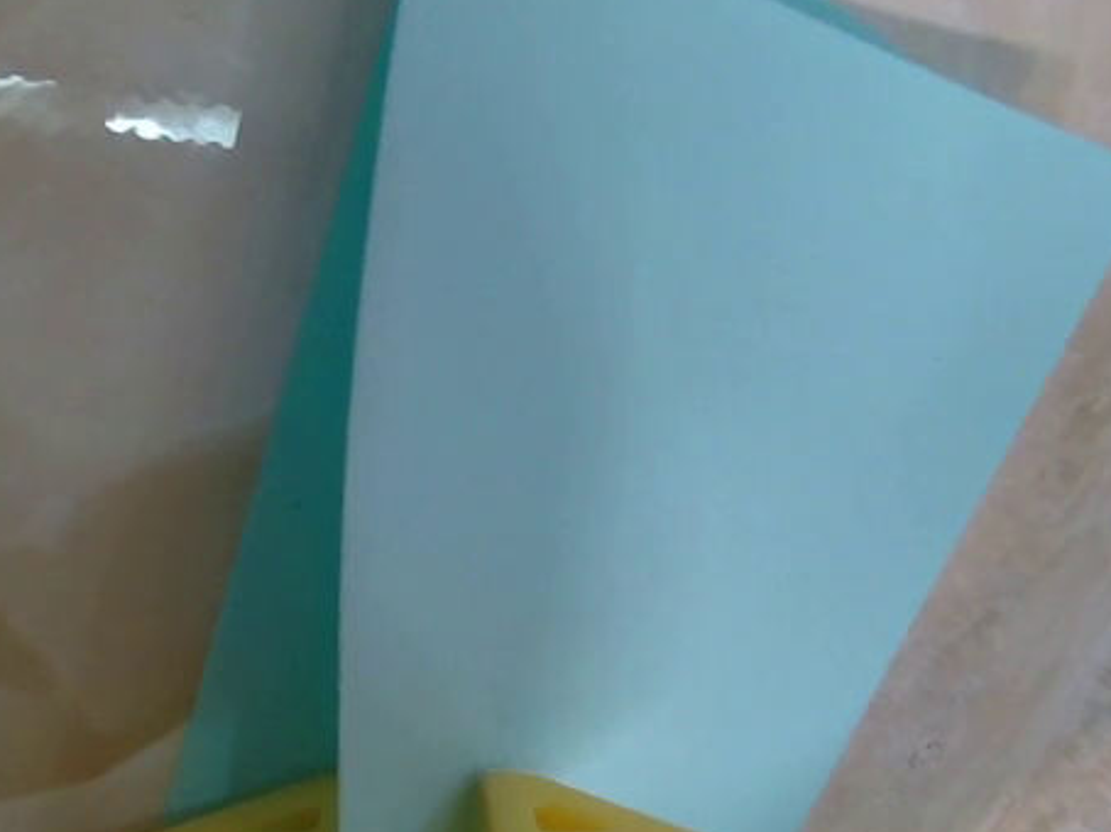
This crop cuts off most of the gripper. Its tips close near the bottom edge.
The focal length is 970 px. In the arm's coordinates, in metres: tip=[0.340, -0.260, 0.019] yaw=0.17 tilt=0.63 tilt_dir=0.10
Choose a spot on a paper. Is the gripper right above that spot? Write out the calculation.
Paper: pixel (728, 289)
Spot straight below the gripper: (430, 815)
Gap right in the image ≈ 0.036 m
Gap up in the image ≈ 0.046 m
Image right, in the arm's axes = (cos(yaw), sin(yaw)) = (cos(0.17), sin(0.17)) = (0.986, 0.169)
Image up, in the arm's axes = (-sin(yaw), cos(yaw)) = (-0.169, 0.986)
Move = gap right · image right + gap up · image up = 0.036 · (0.986, 0.169) + 0.046 · (-0.169, 0.986) = (0.028, 0.051) m
Goal = tip + move = (0.340, -0.260) + (0.028, 0.051) = (0.368, -0.209) m
Distance to move = √(0.028² + 0.051²) = 0.058 m
Lined up (within 0.02 m)? 0.058 ≥ 0.02, so no
